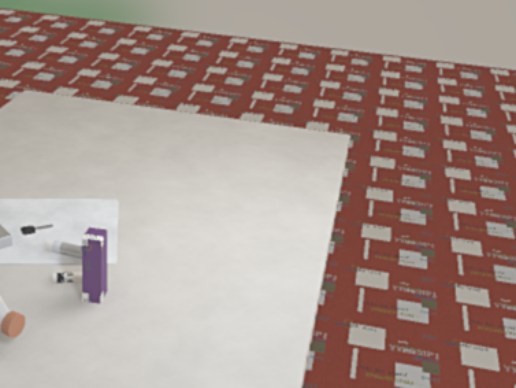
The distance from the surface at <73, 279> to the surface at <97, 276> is 6.9 centimetres.
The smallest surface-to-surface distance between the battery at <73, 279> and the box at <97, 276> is 1.3 centimetres.
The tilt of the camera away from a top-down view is 63°.
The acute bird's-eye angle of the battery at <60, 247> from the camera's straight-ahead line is 78°.
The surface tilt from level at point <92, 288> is 90°.
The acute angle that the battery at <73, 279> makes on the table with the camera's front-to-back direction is 77°.
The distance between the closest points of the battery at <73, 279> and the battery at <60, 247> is 4.1 centimetres.
